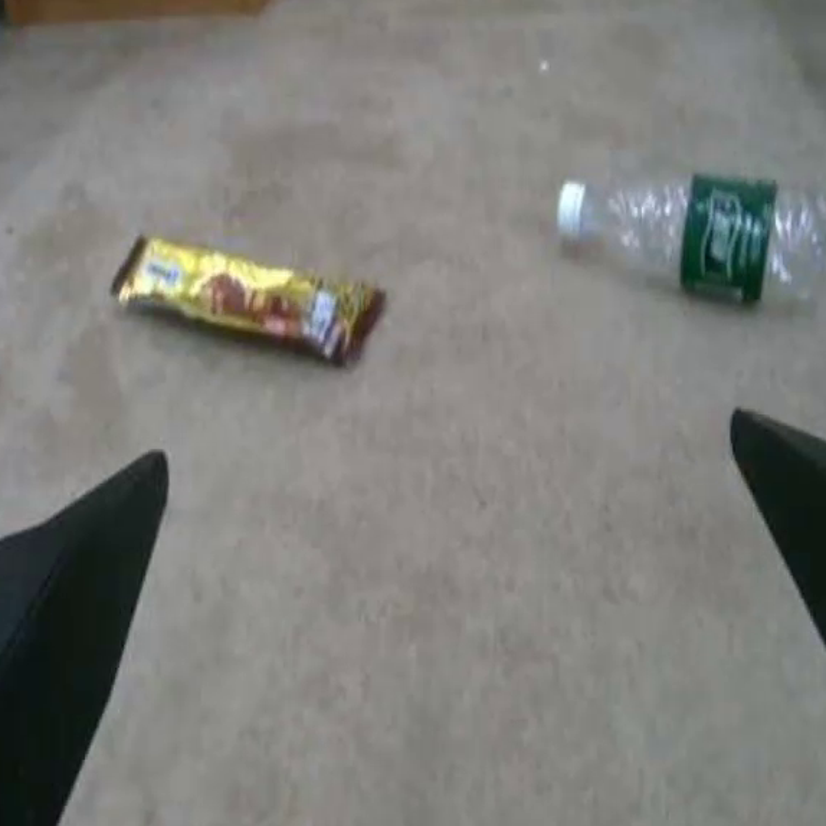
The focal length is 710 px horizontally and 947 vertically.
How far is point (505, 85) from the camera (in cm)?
76.2
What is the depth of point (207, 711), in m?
0.33
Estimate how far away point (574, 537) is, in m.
0.38
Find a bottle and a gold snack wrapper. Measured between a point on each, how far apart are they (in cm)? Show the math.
Bottle: pixel (749, 241), depth ≈ 45.8 cm
Gold snack wrapper: pixel (311, 312), depth ≈ 49.7 cm
Gap across the image ≈ 28.9 cm
Depth gap = 49.7 - 45.8 = 3.9 cm
Total distance = √(gap across the image² + depth gap²) = √(28.9² + 3.9²) = 29.2 cm
